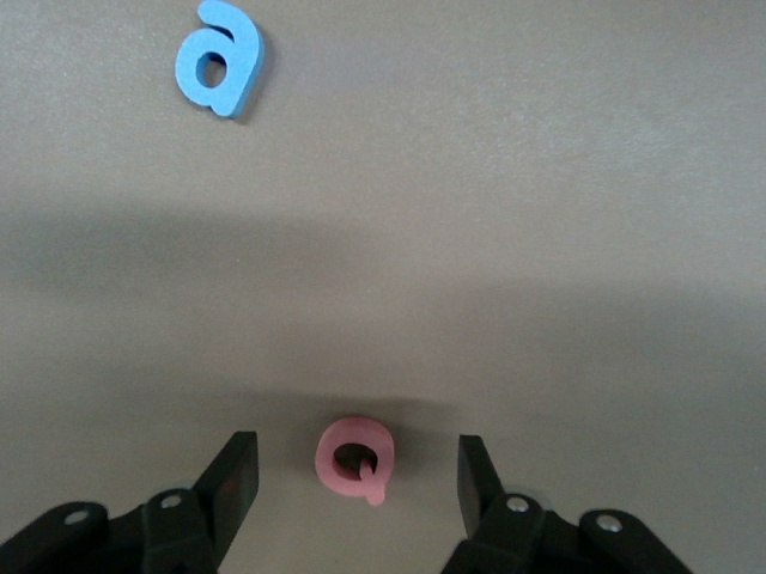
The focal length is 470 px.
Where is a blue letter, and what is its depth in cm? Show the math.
Position in the image: (232, 38)
Opposite edges: (184, 41), (256, 74)
Size in pixels = √((256 - 184)² + (74 - 41)²) = 79 px
Physical size ≈ 2.5 cm
Distance = focal length × physical size / size in pixels = 470 × 2.5 / 79 = 14.9 cm
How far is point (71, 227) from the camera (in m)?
0.168
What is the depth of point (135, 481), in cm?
19.2
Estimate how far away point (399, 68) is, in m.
0.160
